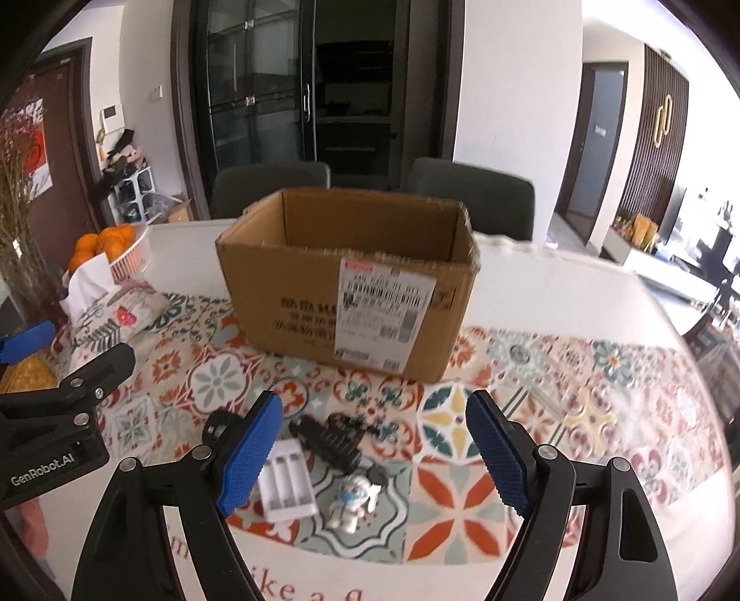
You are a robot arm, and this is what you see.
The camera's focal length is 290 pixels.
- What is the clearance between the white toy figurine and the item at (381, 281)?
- 115 mm.
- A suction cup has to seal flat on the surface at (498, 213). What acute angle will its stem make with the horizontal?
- 25°.
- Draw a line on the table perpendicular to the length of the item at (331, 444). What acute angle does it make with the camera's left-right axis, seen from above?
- 59°.
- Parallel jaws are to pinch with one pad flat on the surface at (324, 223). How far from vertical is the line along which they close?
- 87°.
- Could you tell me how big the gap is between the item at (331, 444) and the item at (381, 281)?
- 74 mm.
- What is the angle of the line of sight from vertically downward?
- 49°.
